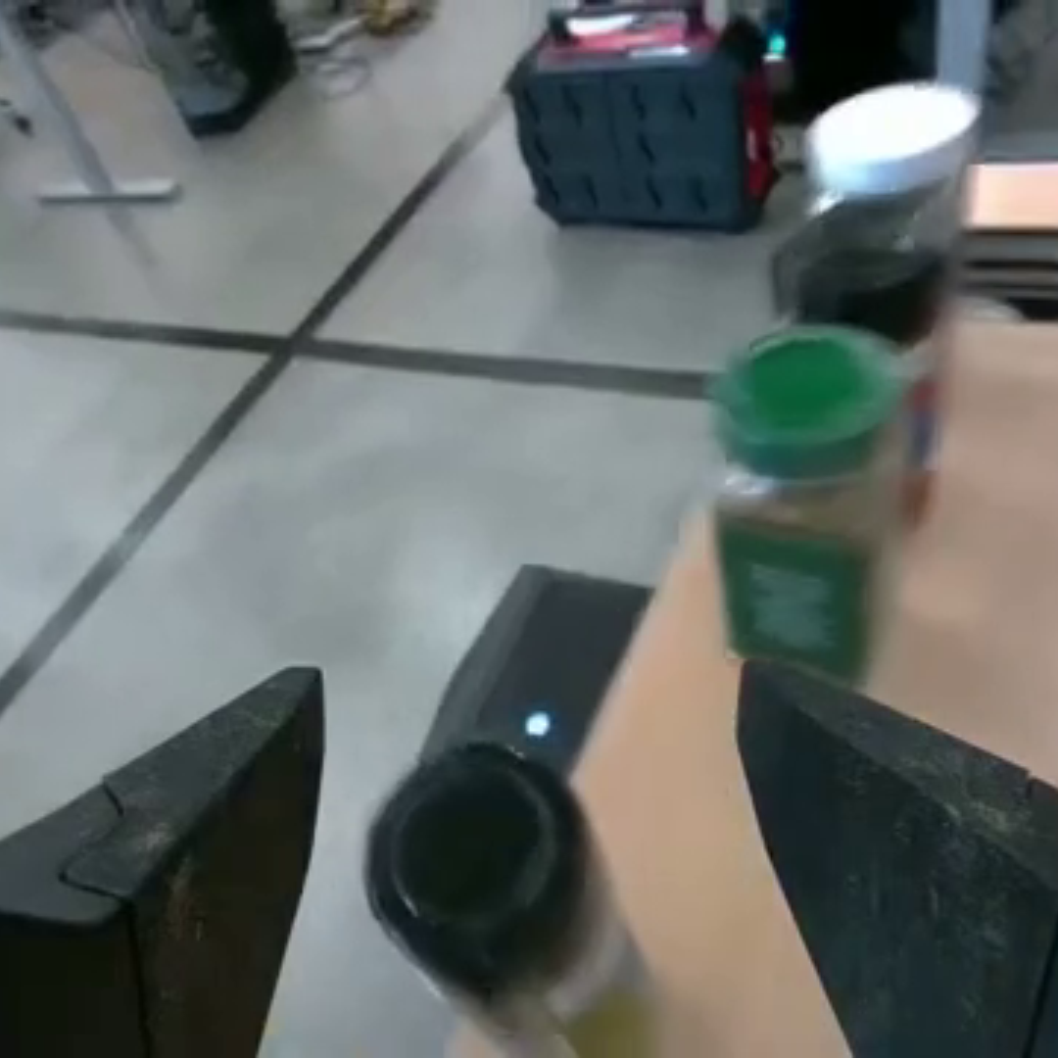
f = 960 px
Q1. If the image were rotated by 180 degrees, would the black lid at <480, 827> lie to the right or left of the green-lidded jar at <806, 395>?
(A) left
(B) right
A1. (B) right

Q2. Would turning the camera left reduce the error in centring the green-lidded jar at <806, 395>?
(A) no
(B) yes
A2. (A) no

